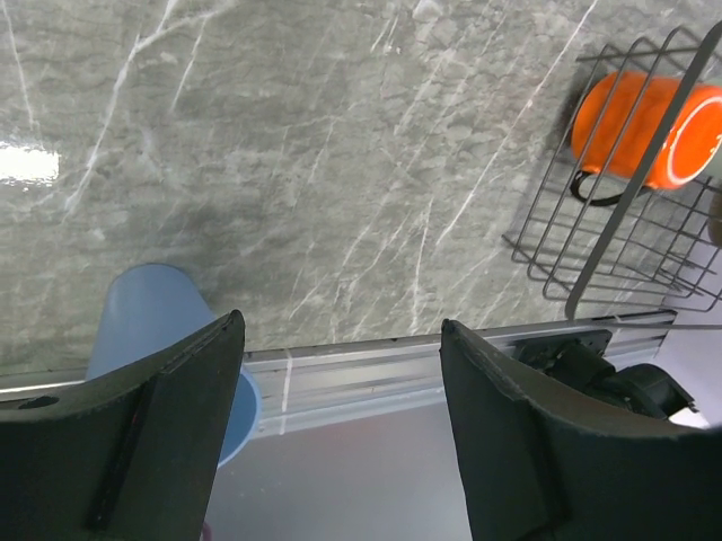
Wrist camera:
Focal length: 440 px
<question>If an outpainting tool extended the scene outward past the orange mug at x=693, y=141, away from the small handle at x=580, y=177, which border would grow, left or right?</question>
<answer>Right</answer>
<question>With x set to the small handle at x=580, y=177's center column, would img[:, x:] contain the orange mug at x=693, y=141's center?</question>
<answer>Yes</answer>
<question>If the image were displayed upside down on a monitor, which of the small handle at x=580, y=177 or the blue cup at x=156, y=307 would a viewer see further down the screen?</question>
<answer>The small handle</answer>
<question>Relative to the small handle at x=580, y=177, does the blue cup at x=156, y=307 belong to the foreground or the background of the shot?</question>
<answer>The foreground</answer>
